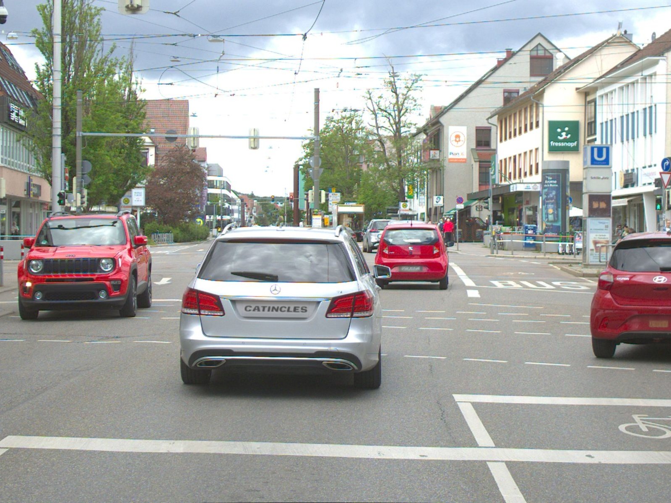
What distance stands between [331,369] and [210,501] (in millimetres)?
3805

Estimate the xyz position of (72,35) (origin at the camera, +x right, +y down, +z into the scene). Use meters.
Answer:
(-13.17, -10.78, 71.71)

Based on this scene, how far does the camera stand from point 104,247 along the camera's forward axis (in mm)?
22711

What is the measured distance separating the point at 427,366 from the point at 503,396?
2.45 m

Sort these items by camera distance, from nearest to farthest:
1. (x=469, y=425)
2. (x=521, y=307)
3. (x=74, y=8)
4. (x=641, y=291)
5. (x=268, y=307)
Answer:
(x=469, y=425) → (x=268, y=307) → (x=641, y=291) → (x=521, y=307) → (x=74, y=8)

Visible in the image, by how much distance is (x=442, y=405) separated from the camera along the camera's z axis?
12.4m

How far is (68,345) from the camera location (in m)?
17.4

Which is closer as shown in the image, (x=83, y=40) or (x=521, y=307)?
(x=521, y=307)

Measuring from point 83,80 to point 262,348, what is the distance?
219ft

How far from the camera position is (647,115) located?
79.6m

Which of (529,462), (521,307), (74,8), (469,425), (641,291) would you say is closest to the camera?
(529,462)

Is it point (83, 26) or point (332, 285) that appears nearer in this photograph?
point (332, 285)

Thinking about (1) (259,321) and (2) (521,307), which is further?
(2) (521,307)

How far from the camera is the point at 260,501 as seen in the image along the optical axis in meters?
7.99

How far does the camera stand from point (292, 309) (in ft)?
39.2

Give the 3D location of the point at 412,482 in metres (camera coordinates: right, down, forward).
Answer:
(0.47, 1.40, 8.80)

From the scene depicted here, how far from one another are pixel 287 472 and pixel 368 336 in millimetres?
3148

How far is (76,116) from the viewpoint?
74801mm

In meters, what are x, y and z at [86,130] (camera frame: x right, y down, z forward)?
(-12.87, -6.22, 73.91)

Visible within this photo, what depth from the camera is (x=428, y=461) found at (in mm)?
9606

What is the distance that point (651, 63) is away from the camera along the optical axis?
77.3 metres

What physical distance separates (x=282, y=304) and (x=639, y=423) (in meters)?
3.04

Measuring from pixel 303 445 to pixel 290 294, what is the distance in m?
2.14
